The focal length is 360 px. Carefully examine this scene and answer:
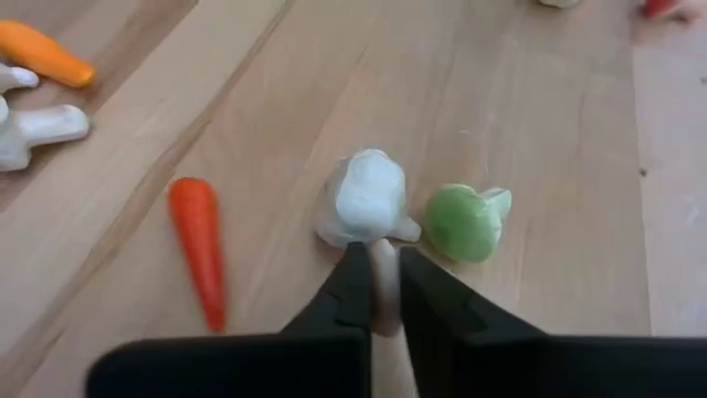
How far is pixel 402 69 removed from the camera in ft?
0.603

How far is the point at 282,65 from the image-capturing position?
178 millimetres

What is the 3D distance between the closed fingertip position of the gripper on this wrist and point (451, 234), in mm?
25

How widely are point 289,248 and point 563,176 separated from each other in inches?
4.87

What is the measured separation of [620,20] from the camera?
0.221 m

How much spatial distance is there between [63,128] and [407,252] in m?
0.142

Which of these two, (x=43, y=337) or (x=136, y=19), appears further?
(x=136, y=19)

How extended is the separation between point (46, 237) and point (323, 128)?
0.366ft

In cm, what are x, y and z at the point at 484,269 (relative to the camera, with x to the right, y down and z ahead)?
(4.8, 2.6, 13.5)

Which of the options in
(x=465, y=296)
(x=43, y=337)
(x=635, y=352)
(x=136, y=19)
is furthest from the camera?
(x=136, y=19)

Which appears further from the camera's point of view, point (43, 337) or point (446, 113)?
point (446, 113)

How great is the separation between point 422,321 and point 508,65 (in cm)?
16.3

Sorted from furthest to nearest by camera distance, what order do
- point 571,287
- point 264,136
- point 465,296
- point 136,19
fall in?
point 136,19 → point 264,136 → point 571,287 → point 465,296

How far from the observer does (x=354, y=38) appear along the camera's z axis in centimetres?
19.2

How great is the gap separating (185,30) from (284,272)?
142 millimetres

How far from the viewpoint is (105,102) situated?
0.158 m

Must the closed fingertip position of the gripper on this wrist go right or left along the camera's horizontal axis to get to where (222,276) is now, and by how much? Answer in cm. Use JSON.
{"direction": "left", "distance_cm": 5.7}

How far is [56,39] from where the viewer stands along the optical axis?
0.569 feet

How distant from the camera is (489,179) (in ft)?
0.508

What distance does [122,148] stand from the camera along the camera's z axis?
0.482 feet

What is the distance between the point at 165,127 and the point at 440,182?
0.121 m

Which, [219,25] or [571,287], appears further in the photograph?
[219,25]

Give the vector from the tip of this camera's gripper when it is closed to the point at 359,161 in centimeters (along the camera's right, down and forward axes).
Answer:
(-1.0, -3.1, 0.6)

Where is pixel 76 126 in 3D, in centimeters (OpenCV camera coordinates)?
(-11.2, -3.0, 14.2)

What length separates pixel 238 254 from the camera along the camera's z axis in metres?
0.130

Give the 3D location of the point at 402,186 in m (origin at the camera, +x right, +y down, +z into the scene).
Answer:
(0.015, -0.005, 0.119)

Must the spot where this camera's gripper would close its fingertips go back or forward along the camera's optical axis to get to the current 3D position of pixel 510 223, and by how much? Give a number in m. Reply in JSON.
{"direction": "forward", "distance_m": 0.036}
